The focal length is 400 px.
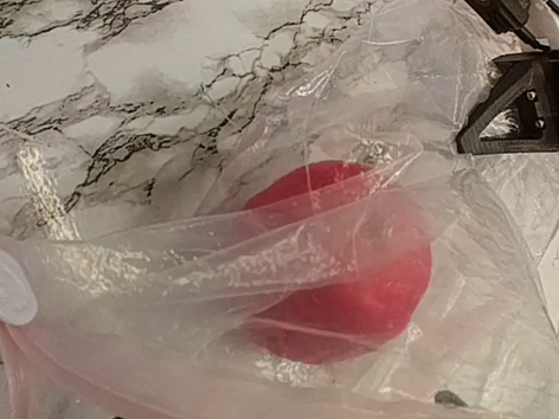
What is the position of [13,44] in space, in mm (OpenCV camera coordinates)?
(-117, -72, 138)

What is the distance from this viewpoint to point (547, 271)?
0.328 m

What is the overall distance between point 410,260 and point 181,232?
9.1 centimetres

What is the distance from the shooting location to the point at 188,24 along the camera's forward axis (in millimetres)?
187

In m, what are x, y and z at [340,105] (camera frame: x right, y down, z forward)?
(0.035, -0.060, 0.224)

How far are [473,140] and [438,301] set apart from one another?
0.354 feet

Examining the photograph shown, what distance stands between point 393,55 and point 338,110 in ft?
0.282

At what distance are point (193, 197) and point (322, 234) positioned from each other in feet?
0.188

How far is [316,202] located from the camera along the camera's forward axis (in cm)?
15.1

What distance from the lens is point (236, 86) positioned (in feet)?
0.632

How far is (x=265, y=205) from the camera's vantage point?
15.3 centimetres

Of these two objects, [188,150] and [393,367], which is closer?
[188,150]

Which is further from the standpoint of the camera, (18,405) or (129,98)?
(129,98)

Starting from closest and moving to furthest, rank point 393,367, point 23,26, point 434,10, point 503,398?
point 23,26, point 393,367, point 503,398, point 434,10

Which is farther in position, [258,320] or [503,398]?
[503,398]

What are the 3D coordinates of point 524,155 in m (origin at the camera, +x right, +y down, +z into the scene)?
(0.252, -0.056, 0.356)

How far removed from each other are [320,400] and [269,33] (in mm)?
195

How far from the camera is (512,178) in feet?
1.069

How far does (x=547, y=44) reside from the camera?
0.221m

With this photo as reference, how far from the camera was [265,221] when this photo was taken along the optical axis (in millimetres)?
153

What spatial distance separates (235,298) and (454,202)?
7.24 inches

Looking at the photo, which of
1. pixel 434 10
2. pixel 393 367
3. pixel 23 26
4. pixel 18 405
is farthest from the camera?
pixel 434 10

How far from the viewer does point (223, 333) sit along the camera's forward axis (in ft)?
0.492
